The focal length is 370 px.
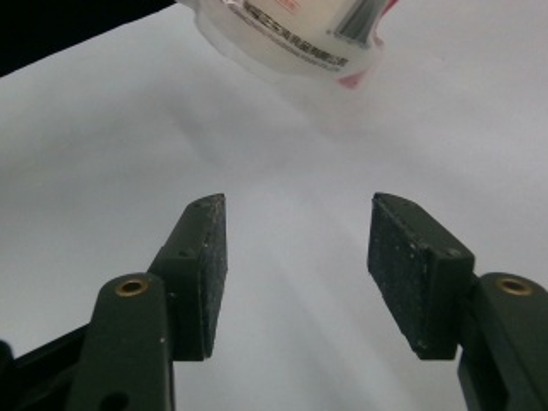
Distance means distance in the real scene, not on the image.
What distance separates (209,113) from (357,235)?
14.2 centimetres

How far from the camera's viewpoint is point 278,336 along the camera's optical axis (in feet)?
0.545

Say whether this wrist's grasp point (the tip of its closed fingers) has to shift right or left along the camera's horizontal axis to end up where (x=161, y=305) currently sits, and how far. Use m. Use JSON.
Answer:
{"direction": "left", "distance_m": 0.027}

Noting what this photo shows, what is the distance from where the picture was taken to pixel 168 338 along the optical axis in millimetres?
59

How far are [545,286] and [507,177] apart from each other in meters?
0.062

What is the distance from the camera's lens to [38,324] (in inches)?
7.50

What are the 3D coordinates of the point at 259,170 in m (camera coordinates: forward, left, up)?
(0.228, 0.009, 0.021)

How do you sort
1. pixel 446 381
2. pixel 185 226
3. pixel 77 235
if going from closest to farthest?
1. pixel 185 226
2. pixel 446 381
3. pixel 77 235

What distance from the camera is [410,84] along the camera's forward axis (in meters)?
0.251

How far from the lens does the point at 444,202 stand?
193mm

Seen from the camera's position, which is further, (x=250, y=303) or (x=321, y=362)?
(x=250, y=303)

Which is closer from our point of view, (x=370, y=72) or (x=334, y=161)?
(x=334, y=161)

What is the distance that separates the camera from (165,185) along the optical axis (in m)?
0.233

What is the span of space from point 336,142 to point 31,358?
0.198 metres

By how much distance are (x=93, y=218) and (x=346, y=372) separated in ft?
0.560

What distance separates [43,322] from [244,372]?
0.111m

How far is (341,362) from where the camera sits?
155 millimetres

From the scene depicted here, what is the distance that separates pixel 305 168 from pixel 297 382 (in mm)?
118

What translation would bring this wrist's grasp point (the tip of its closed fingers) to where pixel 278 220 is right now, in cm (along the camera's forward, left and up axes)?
(9.1, 0.5, -0.1)

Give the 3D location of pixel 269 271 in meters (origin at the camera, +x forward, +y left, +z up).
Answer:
(0.187, 0.002, -0.033)

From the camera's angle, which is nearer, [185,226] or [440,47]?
[185,226]

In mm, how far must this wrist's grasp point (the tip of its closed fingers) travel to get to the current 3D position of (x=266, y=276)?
79

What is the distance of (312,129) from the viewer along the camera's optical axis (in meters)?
0.242

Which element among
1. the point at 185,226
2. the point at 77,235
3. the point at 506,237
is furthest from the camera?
the point at 77,235

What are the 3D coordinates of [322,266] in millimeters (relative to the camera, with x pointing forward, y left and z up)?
(183, -24, -30)

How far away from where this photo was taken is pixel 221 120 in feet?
0.854

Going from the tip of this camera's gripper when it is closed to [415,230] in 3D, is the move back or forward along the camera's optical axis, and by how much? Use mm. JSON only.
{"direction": "back", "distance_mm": 32}
